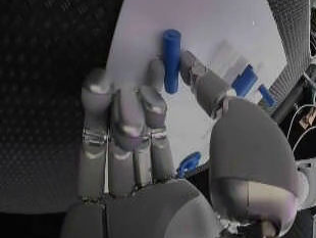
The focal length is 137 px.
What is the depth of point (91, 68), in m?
0.10
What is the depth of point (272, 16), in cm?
15.4
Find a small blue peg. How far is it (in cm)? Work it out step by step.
Position in the image: (172, 59)
Endpoints: (171, 29), (171, 94)
Span in the image = 94 - 29 = 65 px
True span ≈ 5.5 cm
Depth = focal length * true span / span in the image = 137 * 5.5 / 65 = 11.6 cm
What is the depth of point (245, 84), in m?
0.16
